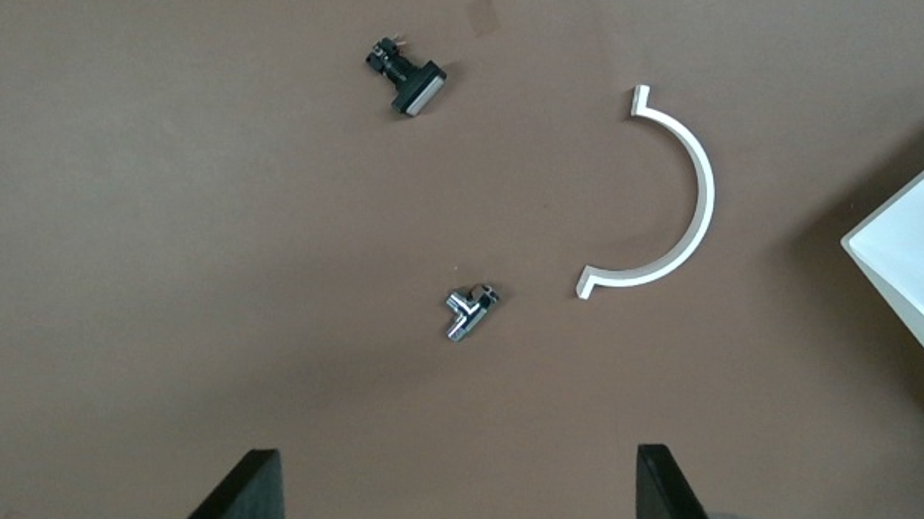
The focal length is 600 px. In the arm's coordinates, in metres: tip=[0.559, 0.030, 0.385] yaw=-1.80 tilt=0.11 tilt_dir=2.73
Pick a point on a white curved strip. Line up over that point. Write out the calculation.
White curved strip: pixel (594, 276)
Going straight down, the gripper lands at: (497, 219)
Error right in the picture: about 0.086 m
Error up in the picture: about -0.052 m
Picture right, in the arm's axes = (cos(yaw), sin(yaw)) = (cos(-1.80), sin(-1.80)) = (-0.227, -0.974)
Picture up, in the arm's axes = (-sin(yaw), cos(yaw)) = (0.974, -0.227)
Move = error right * picture right + error up * picture up = 0.086 * (-0.227, -0.974) + (-0.052) * (0.974, -0.227) = (-0.070, -0.072) m
Goal = tip + move = (0.559, 0.030) + (-0.070, -0.072) = (0.489, -0.042) m
Distance to move = sqrt((-0.070)^2 + (-0.072)^2) = 0.100 m
Already lined up (within 0.02 m)? 0.100 >= 0.02, so no
